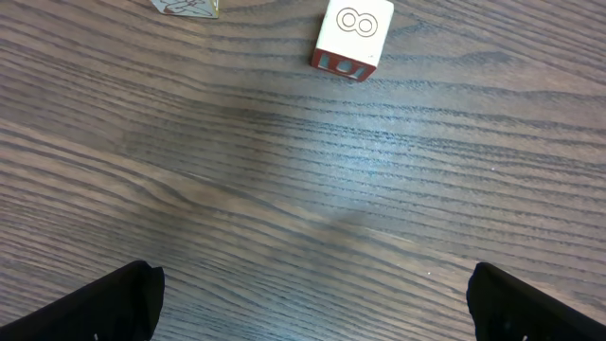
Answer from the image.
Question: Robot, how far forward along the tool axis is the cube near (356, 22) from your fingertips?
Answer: The cube near (356, 22): 8.4 centimeters.

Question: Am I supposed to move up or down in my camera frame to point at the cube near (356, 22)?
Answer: Head up to aim at the cube near (356, 22).

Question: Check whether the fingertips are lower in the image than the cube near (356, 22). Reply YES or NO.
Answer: YES.

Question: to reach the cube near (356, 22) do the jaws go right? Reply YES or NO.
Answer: YES.

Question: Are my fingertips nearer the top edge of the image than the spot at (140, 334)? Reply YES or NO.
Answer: YES.

